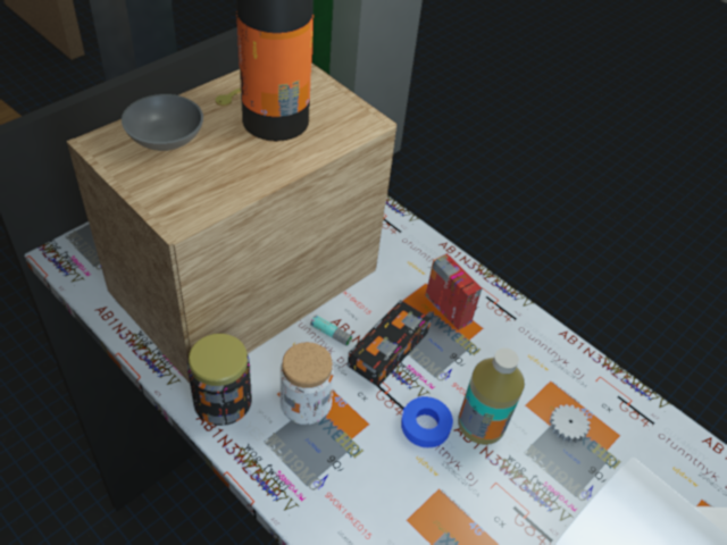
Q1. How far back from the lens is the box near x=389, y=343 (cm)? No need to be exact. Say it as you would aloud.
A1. One hundred nine centimetres

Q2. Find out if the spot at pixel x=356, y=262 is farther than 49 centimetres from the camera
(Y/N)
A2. Y

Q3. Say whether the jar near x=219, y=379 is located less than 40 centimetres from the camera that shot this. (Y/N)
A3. N

